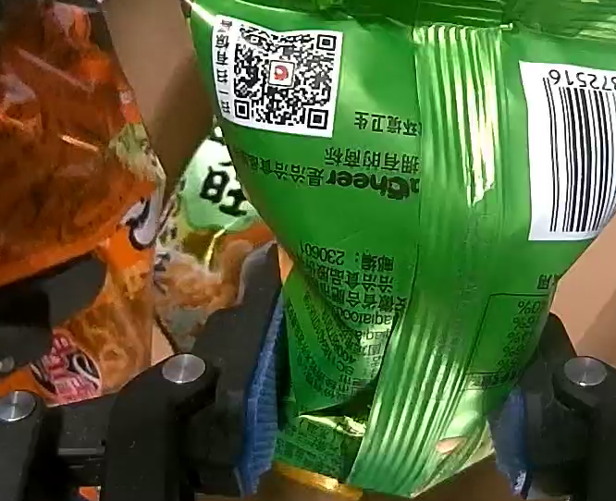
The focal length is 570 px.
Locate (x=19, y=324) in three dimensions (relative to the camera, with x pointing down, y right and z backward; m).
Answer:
(0.020, -0.065, -0.117)

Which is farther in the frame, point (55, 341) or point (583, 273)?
point (583, 273)

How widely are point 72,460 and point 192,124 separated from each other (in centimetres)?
23.4

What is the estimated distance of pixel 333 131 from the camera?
0.07 m

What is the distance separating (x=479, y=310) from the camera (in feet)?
0.25

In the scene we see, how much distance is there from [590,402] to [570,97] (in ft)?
0.14

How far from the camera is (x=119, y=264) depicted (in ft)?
0.51

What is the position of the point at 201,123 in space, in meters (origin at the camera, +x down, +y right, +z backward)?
(-0.065, -0.057, -0.291)

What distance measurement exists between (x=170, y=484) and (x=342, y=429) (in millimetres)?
39

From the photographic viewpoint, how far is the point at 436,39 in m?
0.07

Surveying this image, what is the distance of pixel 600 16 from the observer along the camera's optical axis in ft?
0.21

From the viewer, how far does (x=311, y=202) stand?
0.07m

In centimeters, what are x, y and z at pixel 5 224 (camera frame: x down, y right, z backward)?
(-0.2, -6.6, -11.2)

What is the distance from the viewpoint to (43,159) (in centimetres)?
11.6

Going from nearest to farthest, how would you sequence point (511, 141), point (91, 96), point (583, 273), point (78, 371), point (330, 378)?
point (511, 141), point (330, 378), point (91, 96), point (78, 371), point (583, 273)

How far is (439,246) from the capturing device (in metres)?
0.07

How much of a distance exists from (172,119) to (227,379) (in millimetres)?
213

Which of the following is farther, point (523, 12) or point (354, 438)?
point (354, 438)

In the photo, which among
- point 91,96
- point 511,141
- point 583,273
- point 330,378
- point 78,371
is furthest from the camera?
point 583,273

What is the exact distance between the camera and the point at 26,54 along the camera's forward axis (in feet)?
0.37

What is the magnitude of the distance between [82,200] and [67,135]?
0.02 meters

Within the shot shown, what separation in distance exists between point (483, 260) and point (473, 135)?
0.054 ft
